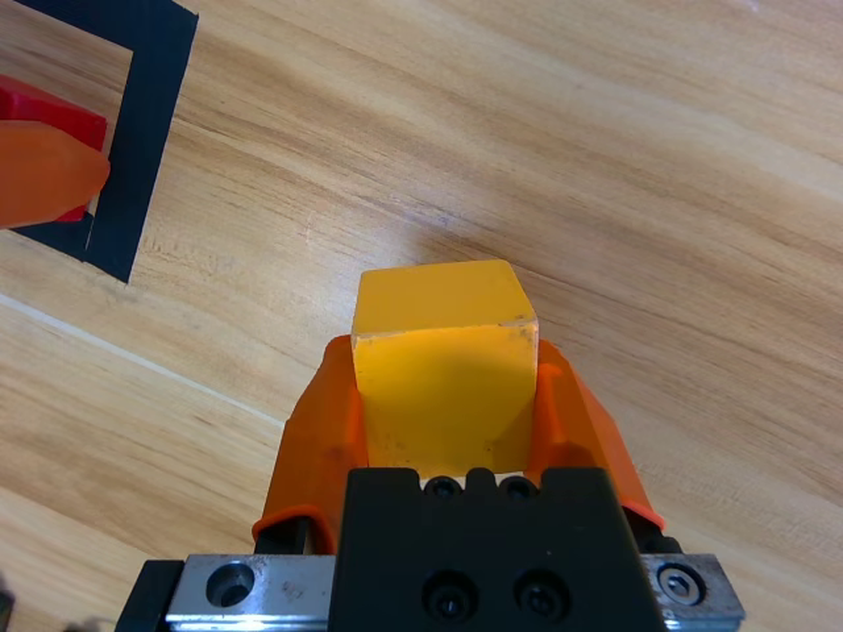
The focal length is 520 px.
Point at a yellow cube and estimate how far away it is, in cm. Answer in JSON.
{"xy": [445, 332], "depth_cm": 11.0}
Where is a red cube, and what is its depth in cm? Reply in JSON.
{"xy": [24, 102], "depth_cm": 15.6}
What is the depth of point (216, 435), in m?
0.215
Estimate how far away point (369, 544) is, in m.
0.070
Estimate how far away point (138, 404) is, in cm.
21.6
